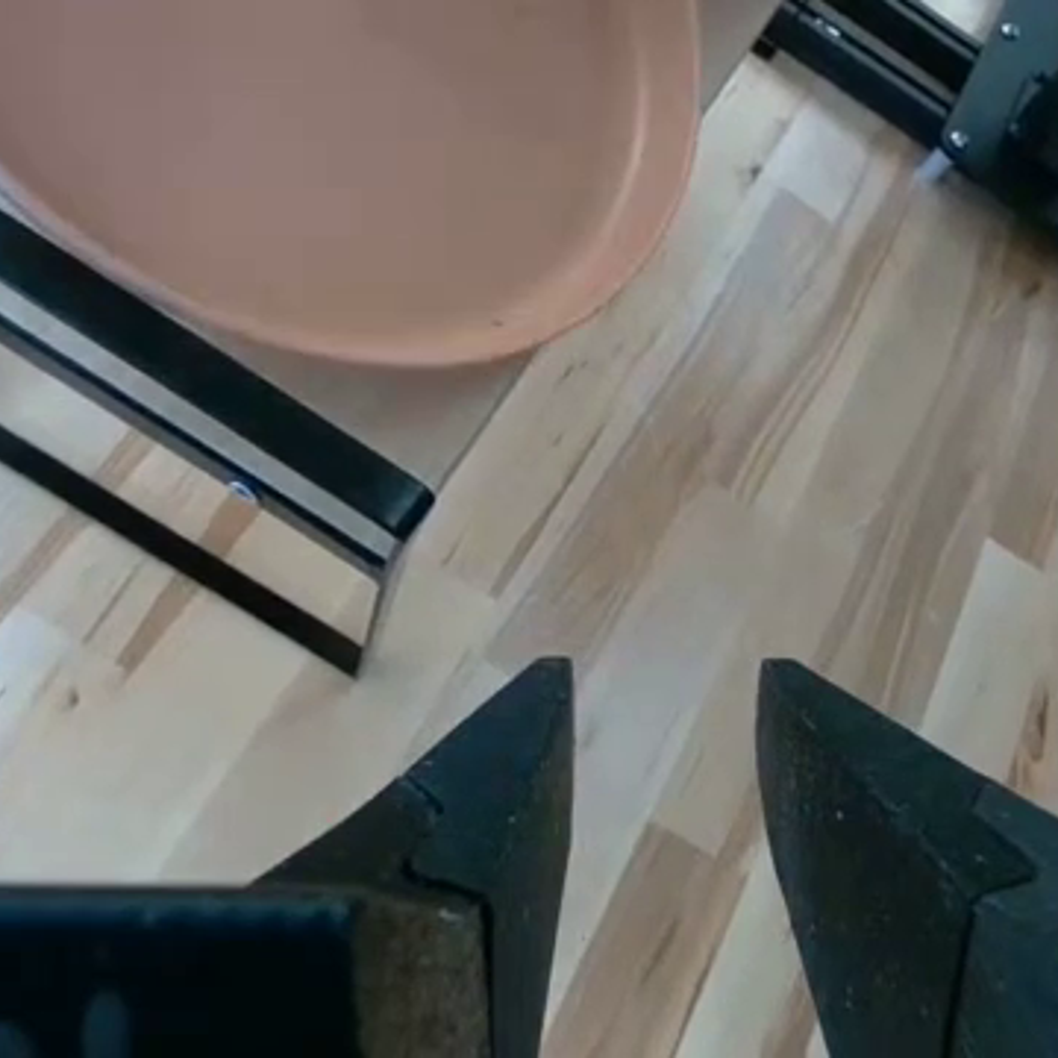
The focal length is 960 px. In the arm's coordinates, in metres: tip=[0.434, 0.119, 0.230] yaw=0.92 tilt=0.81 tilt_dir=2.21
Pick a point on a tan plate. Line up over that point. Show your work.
Tan plate: pixel (371, 177)
Spot straight below the gripper: (430, 874)
Offset right in the image ≈ -0.043 m
Offset up in the image ≈ 0.143 m
Image right, in the arm's axes = (cos(yaw), sin(yaw)) = (cos(0.92), sin(0.92)) = (0.606, 0.796)
Image up, in the arm's axes = (-sin(yaw), cos(yaw)) = (-0.796, 0.606)
Move = offset right * image right + offset up * image up = -0.043 * (0.606, 0.796) + 0.143 * (-0.796, 0.606) = (-0.140, 0.052) m
Target = tip + move = (0.434, 0.119) + (-0.140, 0.052) = (0.294, 0.171) m
Length of the move = sqrt((-0.140)^2 + 0.052^2) = 0.149 m
Lined up already (within 0.02 m)? 0.149 >= 0.02, so no
